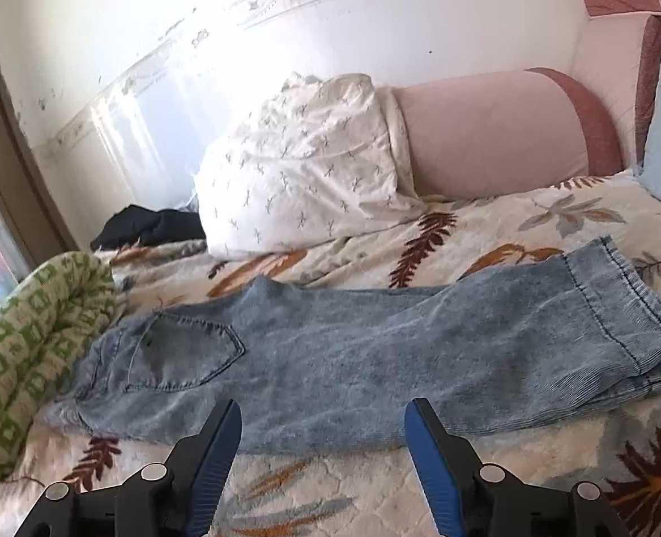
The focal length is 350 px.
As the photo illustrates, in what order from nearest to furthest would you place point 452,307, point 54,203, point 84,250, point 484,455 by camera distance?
point 484,455
point 452,307
point 54,203
point 84,250

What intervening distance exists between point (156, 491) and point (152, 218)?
78.2 centimetres

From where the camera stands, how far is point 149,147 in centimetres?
95.7

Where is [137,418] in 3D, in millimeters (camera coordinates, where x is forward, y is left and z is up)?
(248, 169, -126)

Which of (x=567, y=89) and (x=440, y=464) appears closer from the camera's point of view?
(x=440, y=464)

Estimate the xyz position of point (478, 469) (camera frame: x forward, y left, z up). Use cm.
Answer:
(7.1, -3.8, -5.0)

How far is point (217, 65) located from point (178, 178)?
0.380 meters

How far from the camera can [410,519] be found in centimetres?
15.6

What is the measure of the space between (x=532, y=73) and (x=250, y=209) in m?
0.641

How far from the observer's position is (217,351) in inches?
13.24

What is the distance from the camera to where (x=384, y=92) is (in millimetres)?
591

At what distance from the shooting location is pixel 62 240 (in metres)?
1.045

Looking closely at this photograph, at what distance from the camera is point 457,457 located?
0.078m

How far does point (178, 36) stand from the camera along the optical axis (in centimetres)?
76.7

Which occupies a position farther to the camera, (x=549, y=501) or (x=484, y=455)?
(x=484, y=455)

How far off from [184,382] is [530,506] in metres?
0.308

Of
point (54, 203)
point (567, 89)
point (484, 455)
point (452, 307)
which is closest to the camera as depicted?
point (484, 455)

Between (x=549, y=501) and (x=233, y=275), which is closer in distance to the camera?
(x=549, y=501)

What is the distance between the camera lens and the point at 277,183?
53.9 centimetres

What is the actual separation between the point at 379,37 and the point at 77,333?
0.904m

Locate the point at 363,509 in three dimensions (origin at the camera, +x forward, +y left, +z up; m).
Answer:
(0.171, -0.022, -0.143)

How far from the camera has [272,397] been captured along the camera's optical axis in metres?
0.261

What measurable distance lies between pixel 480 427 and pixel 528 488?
0.443 feet
